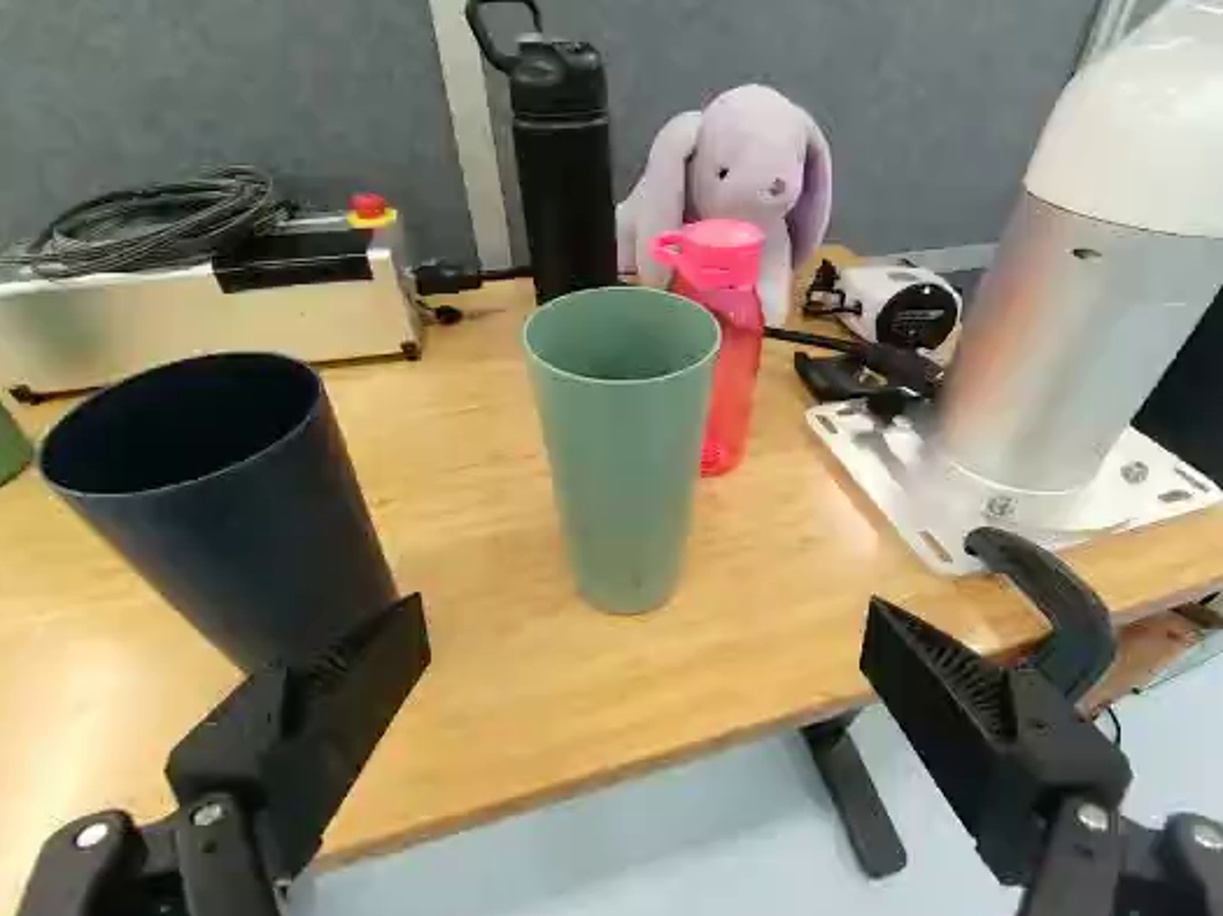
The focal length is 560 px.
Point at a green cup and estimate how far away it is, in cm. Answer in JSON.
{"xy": [625, 471], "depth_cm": 24.6}
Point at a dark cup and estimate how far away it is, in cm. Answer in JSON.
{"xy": [243, 499], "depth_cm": 18.1}
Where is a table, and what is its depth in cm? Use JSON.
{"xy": [488, 693], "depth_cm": 29.5}
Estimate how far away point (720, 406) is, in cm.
38.6
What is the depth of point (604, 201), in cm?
42.9
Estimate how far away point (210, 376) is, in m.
0.227
